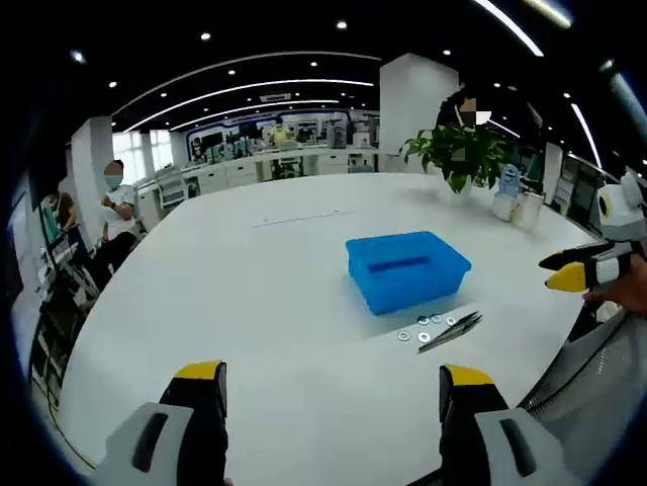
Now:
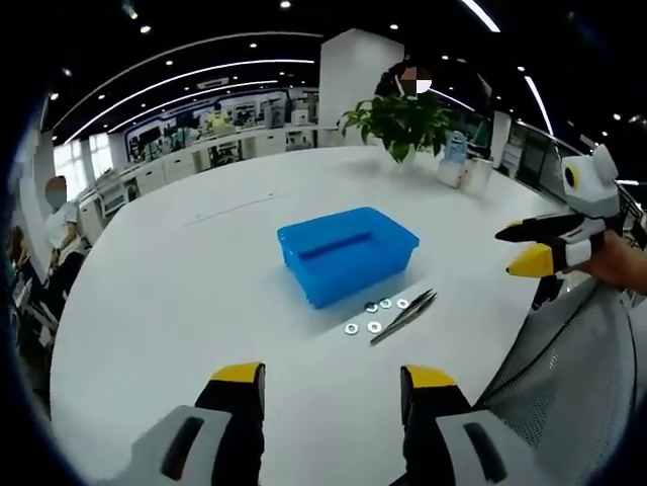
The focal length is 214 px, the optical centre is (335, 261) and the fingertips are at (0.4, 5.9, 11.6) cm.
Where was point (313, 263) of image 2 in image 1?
[376, 276]
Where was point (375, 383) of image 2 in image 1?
[419, 386]
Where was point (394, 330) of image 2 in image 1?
[441, 342]
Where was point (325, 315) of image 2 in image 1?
[381, 321]
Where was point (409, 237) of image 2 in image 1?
[462, 261]
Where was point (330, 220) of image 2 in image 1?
[393, 239]
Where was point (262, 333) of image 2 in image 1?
[321, 331]
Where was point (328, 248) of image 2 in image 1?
[389, 265]
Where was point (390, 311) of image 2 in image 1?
[439, 326]
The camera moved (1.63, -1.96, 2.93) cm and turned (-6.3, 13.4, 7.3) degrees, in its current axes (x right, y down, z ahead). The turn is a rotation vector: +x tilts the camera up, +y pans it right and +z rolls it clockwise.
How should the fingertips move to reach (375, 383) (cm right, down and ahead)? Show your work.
Match in image 1: (419, 386)
Lens distortion: too large to triangulate
Depth ≈ 18.4 cm
Right of the camera ≈ 3.9 cm
Down from the camera ≈ 12.0 cm
Offset = (right, down, depth) − fingertips = (3.9, 12.0, 18.4) − (0.4, 5.9, 11.6) = (3.5, 6.1, 6.8) cm
Between the fingers? no
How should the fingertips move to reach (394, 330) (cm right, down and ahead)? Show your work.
Match in image 1: (441, 342)
Lens distortion: too large to triangulate
Depth ≈ 23.2 cm
Right of the camera ≈ 6.9 cm
Down from the camera ≈ 8.0 cm
Offset = (right, down, depth) − fingertips = (6.9, 8.0, 23.2) − (0.4, 5.9, 11.6) = (6.5, 2.1, 11.6) cm
Between the fingers? no
